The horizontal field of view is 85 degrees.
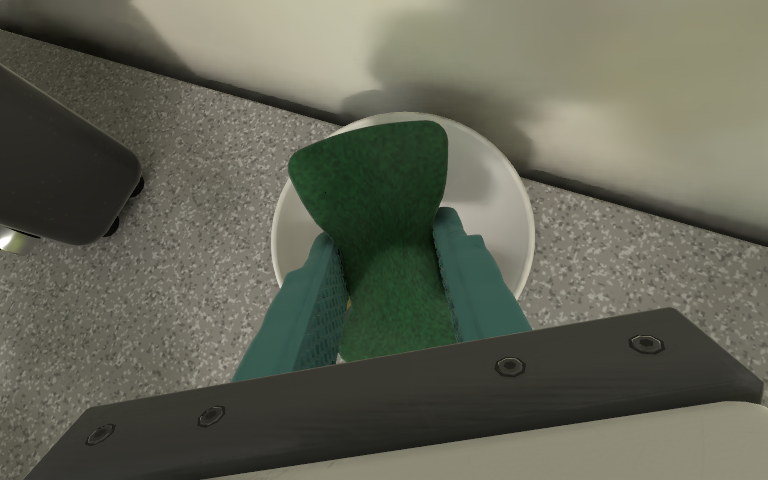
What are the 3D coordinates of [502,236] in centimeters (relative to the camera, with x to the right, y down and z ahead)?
(7.3, -0.2, 25.7)

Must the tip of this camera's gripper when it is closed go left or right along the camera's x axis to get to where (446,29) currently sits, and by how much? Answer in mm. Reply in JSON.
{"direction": "right", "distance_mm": 30}

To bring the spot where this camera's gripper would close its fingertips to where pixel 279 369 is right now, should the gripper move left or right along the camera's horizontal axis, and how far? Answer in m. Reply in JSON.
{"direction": "left", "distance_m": 0.027}

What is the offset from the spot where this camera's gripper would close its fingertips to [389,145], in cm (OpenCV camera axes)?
(0.0, -3.8, -2.8)

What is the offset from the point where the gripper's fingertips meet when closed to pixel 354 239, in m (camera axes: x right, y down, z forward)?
(-0.014, -0.002, -0.020)

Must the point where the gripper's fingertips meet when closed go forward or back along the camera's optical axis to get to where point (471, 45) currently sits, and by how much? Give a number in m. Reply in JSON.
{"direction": "forward", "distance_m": 0.034}

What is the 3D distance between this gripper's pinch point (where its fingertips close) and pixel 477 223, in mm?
109

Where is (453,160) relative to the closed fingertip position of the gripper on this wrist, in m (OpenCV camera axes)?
(0.043, -0.054, 0.087)

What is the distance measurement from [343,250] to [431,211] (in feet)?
0.124

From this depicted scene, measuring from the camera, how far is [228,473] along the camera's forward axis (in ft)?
0.201

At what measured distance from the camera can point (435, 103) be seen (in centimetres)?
28.4

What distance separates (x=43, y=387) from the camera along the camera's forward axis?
1.030 ft

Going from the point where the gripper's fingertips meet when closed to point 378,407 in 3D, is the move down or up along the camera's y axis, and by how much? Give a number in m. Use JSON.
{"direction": "down", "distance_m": 0.024}

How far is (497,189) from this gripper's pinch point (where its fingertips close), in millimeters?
102

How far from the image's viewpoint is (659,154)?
0.809ft

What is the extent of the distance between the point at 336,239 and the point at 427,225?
0.036 m

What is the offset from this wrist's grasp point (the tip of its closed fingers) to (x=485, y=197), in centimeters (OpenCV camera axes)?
(6.2, -2.9, 8.2)

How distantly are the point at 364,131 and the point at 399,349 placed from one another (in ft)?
0.300

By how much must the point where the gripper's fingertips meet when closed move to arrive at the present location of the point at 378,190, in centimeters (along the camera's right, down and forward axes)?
(-0.5, -2.1, -2.3)

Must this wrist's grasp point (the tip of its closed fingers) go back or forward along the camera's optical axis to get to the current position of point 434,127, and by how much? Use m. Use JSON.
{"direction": "back", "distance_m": 0.031}
